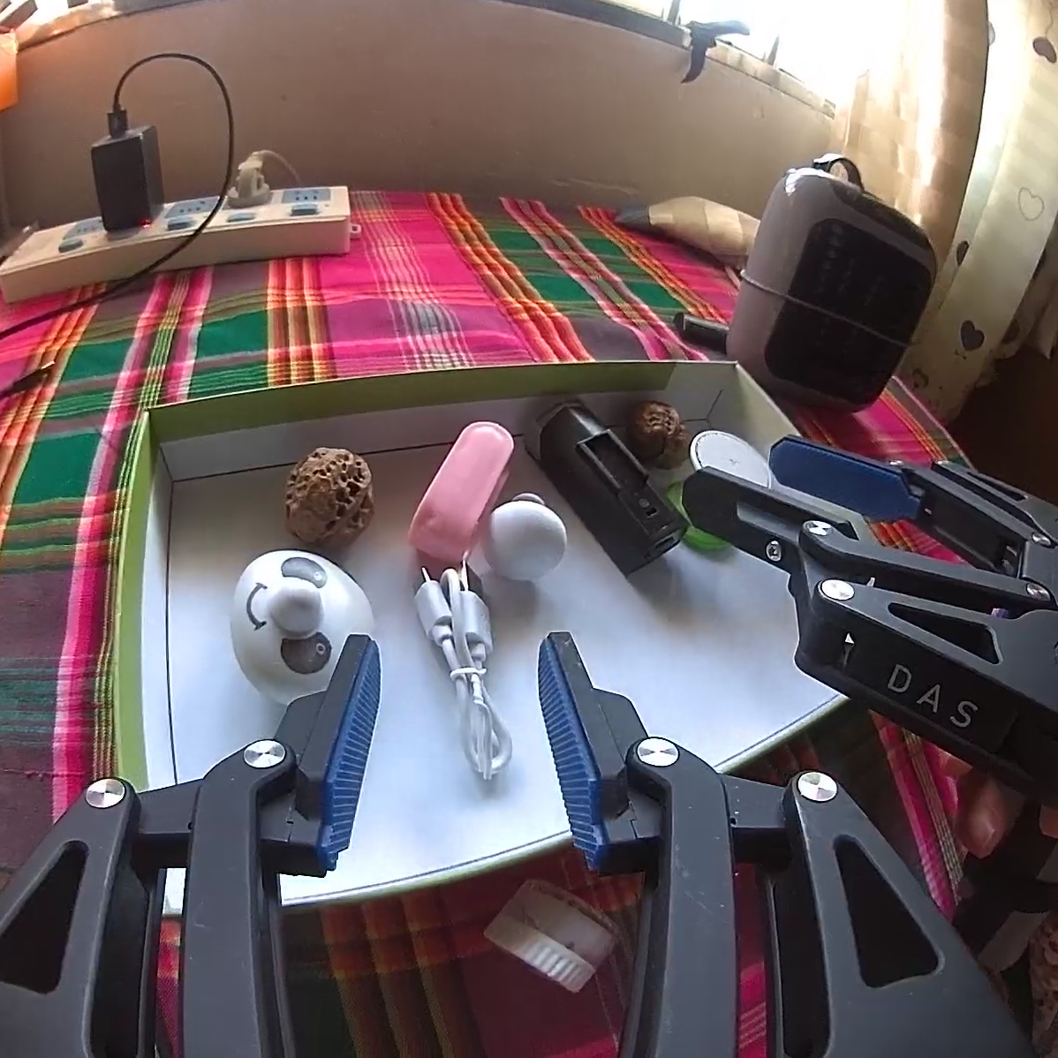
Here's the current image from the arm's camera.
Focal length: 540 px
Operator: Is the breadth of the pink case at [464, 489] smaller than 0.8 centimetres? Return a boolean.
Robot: false
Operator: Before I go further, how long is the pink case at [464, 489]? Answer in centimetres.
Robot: 5.0
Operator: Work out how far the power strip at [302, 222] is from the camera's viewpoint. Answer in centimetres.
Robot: 29.2
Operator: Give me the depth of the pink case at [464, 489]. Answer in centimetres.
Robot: 16.3
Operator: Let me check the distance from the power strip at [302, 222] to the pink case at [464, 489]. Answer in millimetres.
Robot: 236
